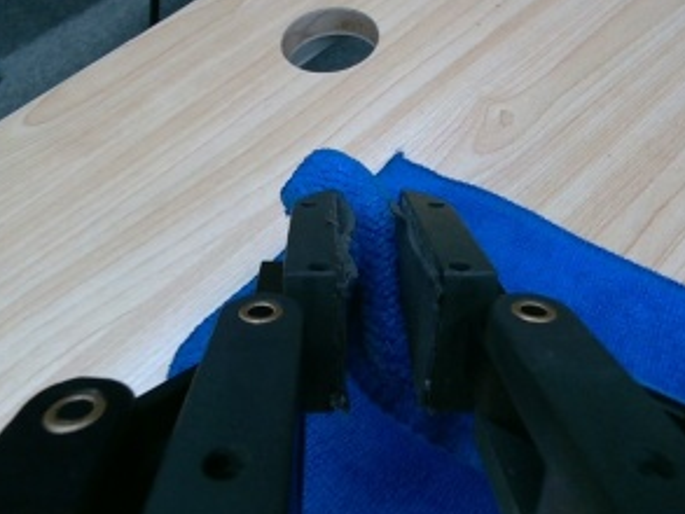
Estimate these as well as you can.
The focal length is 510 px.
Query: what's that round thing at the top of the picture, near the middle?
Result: It's a round hole cut through the tabletop.
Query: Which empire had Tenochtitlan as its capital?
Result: The Aztec Empire
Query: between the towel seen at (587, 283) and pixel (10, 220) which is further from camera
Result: Pixel (10, 220)
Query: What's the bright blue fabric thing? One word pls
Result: Cloth
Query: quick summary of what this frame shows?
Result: A black two-finger gripper is pinching a fold of blue cloth on a light wood-grain table with a round hole in it.
